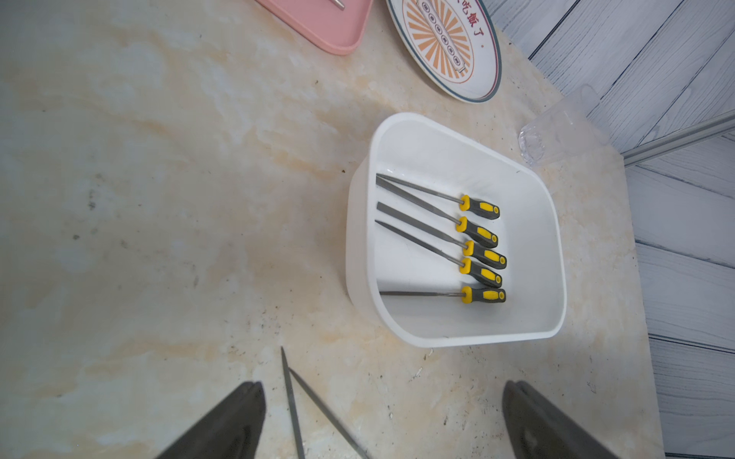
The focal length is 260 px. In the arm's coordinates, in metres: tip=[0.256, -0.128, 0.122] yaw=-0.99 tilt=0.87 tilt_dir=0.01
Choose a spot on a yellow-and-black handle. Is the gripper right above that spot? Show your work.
Yellow-and-black handle: pixel (481, 207)
Where the gripper would land: (290, 343)
Error right in the picture ≈ 0.202 m
Error up in the picture ≈ 0.125 m
Picture right, in the arm's axes = (cos(yaw), sin(yaw)) = (cos(-0.99), sin(-0.99)) = (0.549, -0.836)
Picture up, in the arm's axes = (-sin(yaw), cos(yaw)) = (0.836, 0.549)
Move = error right × picture right + error up × picture up = 0.202 × (0.549, -0.836) + 0.125 × (0.836, 0.549) = (0.215, -0.100) m
New position = tip + move = (0.256, -0.128) + (0.215, -0.100) = (0.471, -0.228) m
Length of the move = √(0.215² + (-0.100)²) = 0.237 m
Lined up (within 0.02 m)? 0.237 ≥ 0.02, so no
